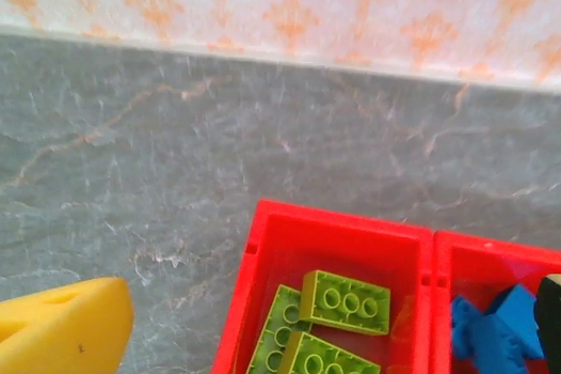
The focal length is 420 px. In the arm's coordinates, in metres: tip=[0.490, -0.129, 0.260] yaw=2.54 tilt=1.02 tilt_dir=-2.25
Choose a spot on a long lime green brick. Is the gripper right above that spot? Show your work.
Long lime green brick: at (321, 370)
Spot straight below the gripper: (290, 368)
Error right in the picture ≈ 0.021 m
Error up in the picture ≈ 0.000 m
Picture right, in the arm's axes = (cos(yaw), sin(yaw)) = (cos(2.54), sin(2.54)) = (-0.824, 0.566)
Picture up, in the arm's axes = (-sin(yaw), cos(yaw)) = (-0.566, -0.824)
Move = error right × picture right + error up × picture up = 0.021 × (-0.824, 0.566) + 0.000 × (-0.566, -0.824) = (-0.017, 0.012) m
Goal = tip + move = (0.490, -0.129) + (-0.017, 0.012) = (0.473, -0.117) m
Length of the move = √((-0.017)² + 0.012²) = 0.021 m
Lined up (within 0.02 m)? 0.021 ≥ 0.02, so no
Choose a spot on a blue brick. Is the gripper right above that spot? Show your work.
Blue brick: at (464, 313)
Spot straight below the gripper: (290, 368)
Error right in the picture ≈ 0.126 m
Error up in the picture ≈ 0.038 m
Picture right, in the arm's axes = (cos(yaw), sin(yaw)) = (cos(2.54), sin(2.54)) = (-0.824, 0.566)
Picture up, in the arm's axes = (-sin(yaw), cos(yaw)) = (-0.566, -0.824)
Move = error right × picture right + error up × picture up = 0.126 × (-0.824, 0.566) + 0.038 × (-0.566, -0.824) = (-0.125, 0.040) m
Goal = tip + move = (0.490, -0.129) + (-0.125, 0.040) = (0.365, -0.089) m
Length of the move = √((-0.125)² + 0.040²) = 0.131 m
Lined up (within 0.02 m)? 0.131 ≥ 0.02, so no
